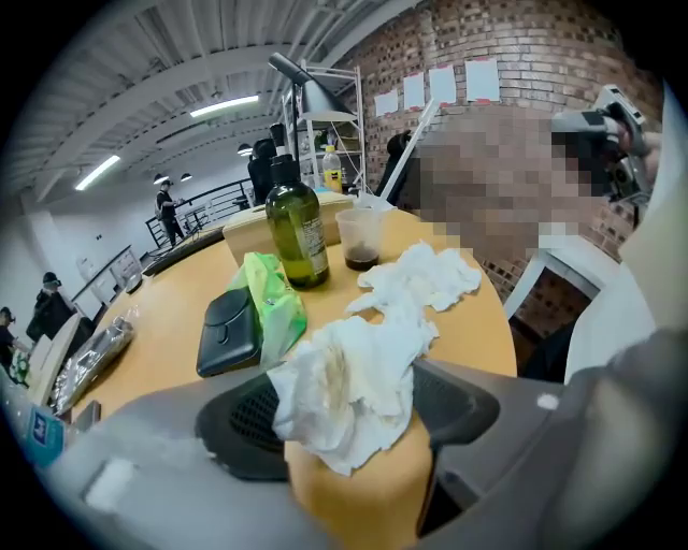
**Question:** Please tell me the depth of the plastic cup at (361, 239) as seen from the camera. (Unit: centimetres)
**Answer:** 20.7 centimeters

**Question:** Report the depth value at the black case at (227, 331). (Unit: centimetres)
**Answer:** 13.1 centimeters

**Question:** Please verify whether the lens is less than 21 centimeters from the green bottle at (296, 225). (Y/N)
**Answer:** Y

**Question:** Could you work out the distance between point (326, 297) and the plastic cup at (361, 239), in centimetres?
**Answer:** 8.7 centimeters

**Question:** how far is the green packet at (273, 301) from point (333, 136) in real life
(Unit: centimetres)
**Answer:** 210.3 centimeters

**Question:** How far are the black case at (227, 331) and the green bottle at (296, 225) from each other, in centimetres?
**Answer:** 12.6 centimeters

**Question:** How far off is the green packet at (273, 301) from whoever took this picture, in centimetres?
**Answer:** 14.8 centimeters

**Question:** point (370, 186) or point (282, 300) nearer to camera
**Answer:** point (282, 300)

